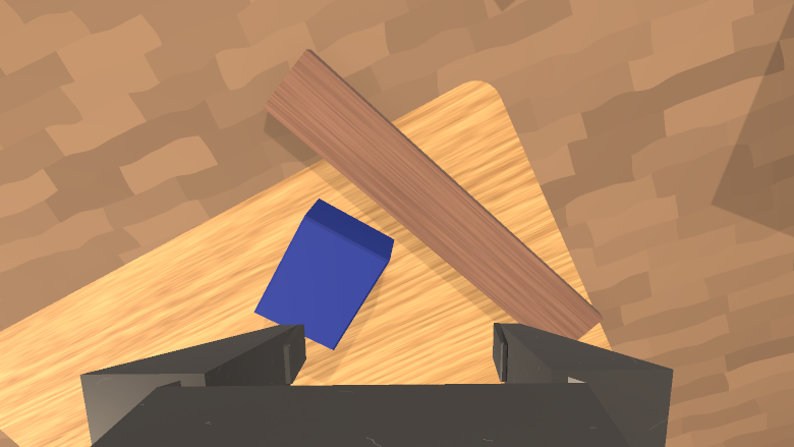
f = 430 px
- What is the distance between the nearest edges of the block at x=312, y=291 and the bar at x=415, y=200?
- 1.1 cm.
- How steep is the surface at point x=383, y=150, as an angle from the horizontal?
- 0°.
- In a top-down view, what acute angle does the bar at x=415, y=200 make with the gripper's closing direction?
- 43°.
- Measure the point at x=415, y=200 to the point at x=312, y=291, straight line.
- 6.6 cm.
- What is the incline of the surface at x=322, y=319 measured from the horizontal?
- 0°.
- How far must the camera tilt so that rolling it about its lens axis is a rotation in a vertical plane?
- 69°.
